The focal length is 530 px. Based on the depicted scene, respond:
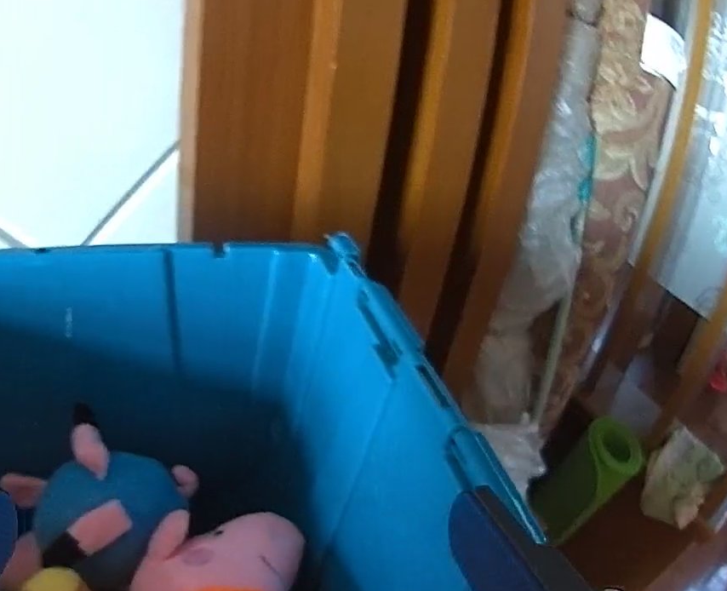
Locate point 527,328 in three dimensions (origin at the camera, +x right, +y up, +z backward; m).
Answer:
(0.295, -0.053, -0.906)

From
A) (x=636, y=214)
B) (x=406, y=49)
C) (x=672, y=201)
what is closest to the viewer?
(x=406, y=49)

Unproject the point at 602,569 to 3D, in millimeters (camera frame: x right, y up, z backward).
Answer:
(609, -613, -1039)

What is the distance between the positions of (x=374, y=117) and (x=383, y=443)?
0.38 m

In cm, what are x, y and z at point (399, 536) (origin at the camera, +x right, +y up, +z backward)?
(2.1, -10.8, -22.3)

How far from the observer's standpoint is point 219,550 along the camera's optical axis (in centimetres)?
26.7

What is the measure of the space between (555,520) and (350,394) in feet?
3.30

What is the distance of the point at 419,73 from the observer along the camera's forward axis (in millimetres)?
571

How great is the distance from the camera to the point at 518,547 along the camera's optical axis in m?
0.09

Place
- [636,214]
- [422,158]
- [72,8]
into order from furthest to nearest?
[636,214] → [422,158] → [72,8]

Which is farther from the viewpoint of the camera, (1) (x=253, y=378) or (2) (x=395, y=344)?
(1) (x=253, y=378)

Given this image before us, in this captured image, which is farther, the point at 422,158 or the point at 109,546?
the point at 422,158

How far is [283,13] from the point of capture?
46.0 centimetres

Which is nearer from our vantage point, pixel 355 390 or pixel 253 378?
pixel 355 390

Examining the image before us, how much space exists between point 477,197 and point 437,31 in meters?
0.25

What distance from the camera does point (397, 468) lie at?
0.770 feet

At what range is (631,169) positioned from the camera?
0.80m

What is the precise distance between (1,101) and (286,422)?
0.44 meters

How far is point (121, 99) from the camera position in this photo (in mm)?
508

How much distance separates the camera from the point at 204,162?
1.613ft

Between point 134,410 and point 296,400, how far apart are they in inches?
4.72

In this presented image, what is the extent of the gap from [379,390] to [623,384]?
1.20 metres

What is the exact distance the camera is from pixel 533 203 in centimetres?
76.7
